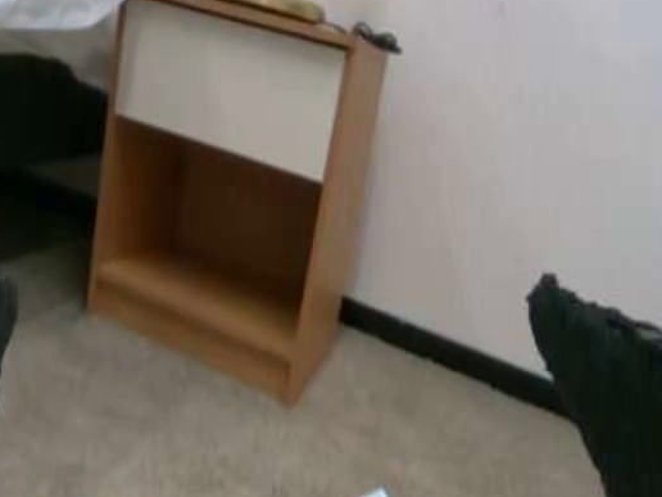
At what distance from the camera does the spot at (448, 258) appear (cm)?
131.0cm.
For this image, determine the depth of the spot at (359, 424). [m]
1.018m.
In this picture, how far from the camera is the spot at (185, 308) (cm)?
102.3cm.
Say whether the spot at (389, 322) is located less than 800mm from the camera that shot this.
No.
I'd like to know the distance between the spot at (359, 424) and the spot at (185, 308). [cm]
32.0cm.
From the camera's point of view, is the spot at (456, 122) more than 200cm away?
No.
